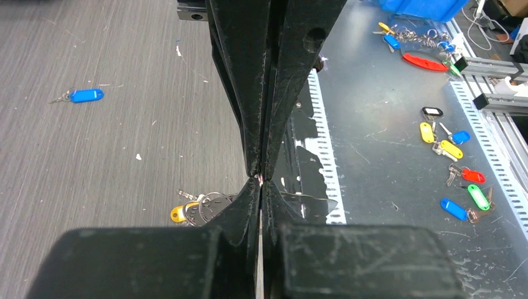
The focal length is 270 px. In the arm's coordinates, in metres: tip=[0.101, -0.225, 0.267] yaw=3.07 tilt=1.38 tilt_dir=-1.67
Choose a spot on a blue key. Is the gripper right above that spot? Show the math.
Blue key: pixel (88, 94)
Going straight down, the gripper lands at: (259, 183)
Gap right in the picture ≈ -0.249 m
Gap up in the picture ≈ 0.238 m
Picture right, in the arm's axes = (cos(yaw), sin(yaw)) = (cos(3.07), sin(3.07)) = (-0.997, 0.072)
Picture up, in the arm's axes = (-sin(yaw), cos(yaw)) = (-0.072, -0.997)
Move = gap right · picture right + gap up · picture up = -0.249 · (-0.997, 0.072) + 0.238 · (-0.072, -0.997) = (0.231, -0.255) m
New position = tip + move = (0.101, -0.225) + (0.231, -0.255) = (0.332, -0.480) m
Distance to move = √(0.231² + (-0.255)²) = 0.344 m
Lined up (within 0.02 m)? 0.344 ≥ 0.02, so no
